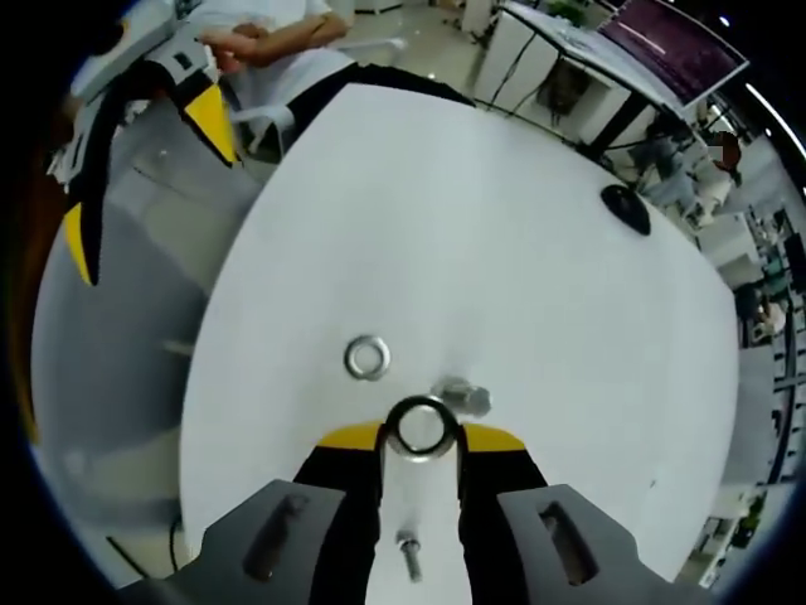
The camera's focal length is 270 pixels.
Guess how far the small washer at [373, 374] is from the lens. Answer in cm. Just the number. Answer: 20.4
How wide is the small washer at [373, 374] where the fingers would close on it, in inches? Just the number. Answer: 1.4
